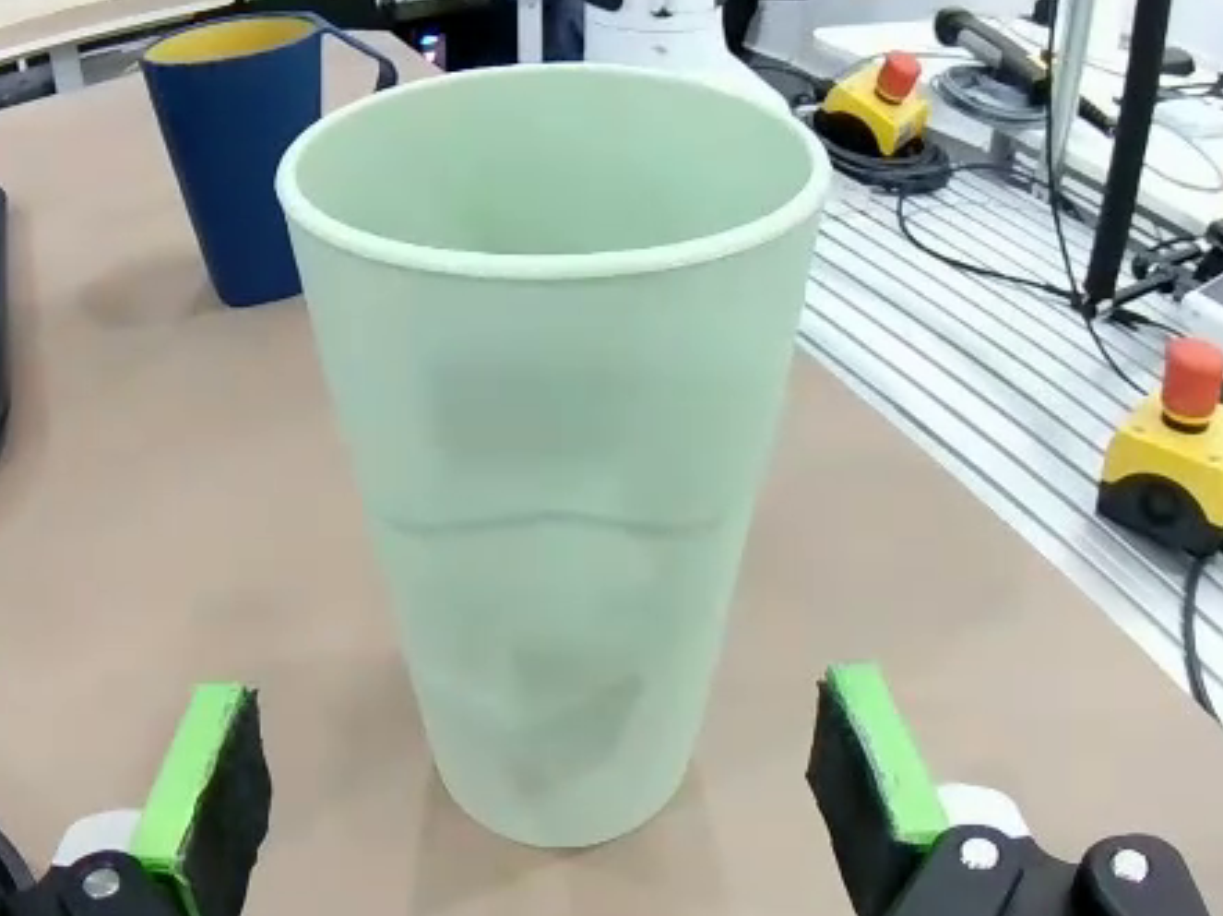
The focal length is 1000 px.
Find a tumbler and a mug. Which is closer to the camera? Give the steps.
Tumbler: pixel (557, 435), depth ~ 13.8 cm
Mug: pixel (253, 142), depth ~ 38.6 cm
Compare the depths: 13.8 < 38.6
Closer to the camera: tumbler
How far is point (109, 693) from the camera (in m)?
0.264
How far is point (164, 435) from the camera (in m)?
0.362
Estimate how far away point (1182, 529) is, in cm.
46.6
